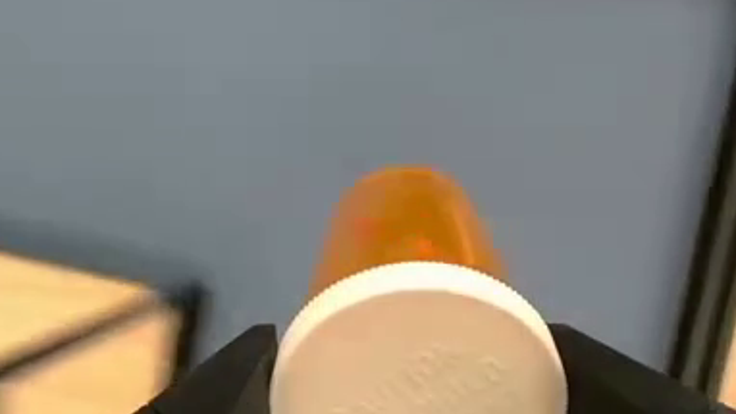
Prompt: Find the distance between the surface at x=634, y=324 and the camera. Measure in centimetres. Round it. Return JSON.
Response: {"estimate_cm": 29}

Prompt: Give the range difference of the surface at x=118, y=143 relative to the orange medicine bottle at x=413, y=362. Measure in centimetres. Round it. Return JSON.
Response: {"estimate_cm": 21}

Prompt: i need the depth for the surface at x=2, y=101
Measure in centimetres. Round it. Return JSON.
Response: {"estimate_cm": 31}

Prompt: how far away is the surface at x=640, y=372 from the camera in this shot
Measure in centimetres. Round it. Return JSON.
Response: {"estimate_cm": 9}

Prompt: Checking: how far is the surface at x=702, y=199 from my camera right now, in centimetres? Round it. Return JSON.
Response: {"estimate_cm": 29}

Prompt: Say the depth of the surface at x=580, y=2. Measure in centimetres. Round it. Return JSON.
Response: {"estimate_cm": 29}

